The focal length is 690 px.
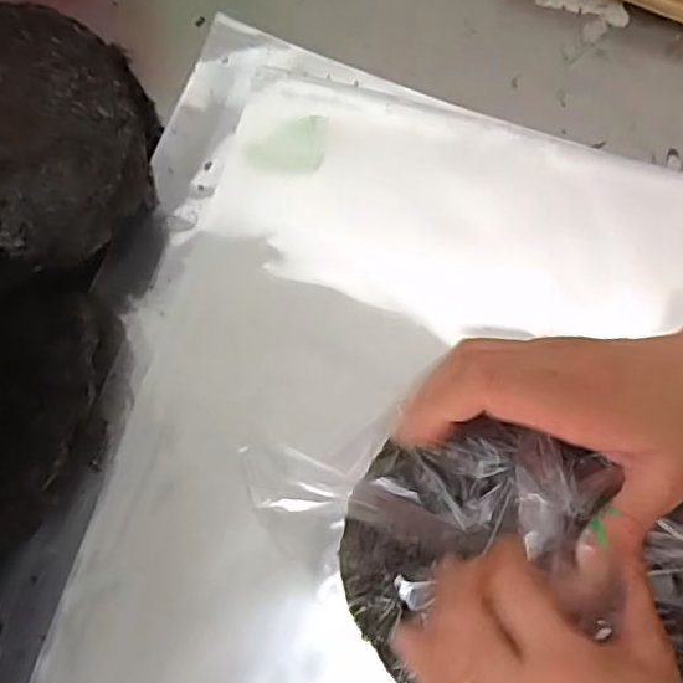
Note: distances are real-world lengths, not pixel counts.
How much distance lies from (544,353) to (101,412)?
0.24 m

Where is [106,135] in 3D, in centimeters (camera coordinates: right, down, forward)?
(-12.5, -11.0, 42.1)

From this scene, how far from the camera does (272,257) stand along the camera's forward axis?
1.369ft

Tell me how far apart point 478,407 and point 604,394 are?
0.176 ft

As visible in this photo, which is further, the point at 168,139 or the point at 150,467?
the point at 168,139

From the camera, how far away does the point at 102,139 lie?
41.9 cm

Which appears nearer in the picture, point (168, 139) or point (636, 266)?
point (636, 266)

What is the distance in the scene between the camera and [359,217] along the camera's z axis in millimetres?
418

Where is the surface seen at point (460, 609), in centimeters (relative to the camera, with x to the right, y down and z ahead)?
(5.3, 11.9, 29.2)

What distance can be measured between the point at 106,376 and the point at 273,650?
173mm

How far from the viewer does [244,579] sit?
1.230 ft

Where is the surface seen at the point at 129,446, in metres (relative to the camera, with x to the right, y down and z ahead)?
(-0.112, 0.059, 0.397)

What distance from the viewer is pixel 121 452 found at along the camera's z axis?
15.66 inches

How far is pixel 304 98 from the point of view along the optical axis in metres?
0.43

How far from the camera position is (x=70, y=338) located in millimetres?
392

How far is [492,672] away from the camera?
10.66 inches

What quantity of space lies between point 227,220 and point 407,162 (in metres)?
0.11

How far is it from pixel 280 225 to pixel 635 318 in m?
0.22

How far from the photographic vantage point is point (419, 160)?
0.42 metres

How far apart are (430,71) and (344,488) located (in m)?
0.26
